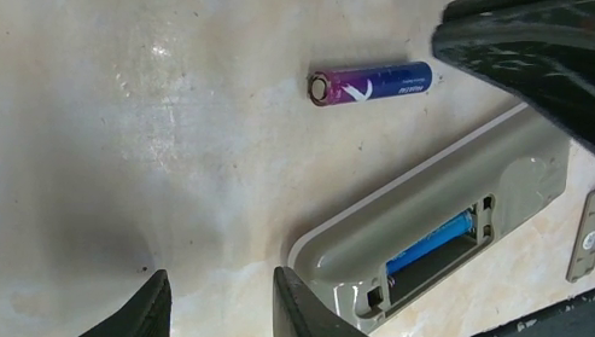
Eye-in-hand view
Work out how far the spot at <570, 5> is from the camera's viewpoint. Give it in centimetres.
It's roughly 12.6cm from the lens.
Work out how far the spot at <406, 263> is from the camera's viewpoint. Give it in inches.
Around 7.3in.
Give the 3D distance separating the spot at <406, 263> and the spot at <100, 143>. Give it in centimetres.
Just about 11.1cm.
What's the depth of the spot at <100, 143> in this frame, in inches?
That's 5.0in.
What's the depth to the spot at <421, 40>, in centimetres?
That's 18.4cm.
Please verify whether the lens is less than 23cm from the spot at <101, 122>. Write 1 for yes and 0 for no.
1
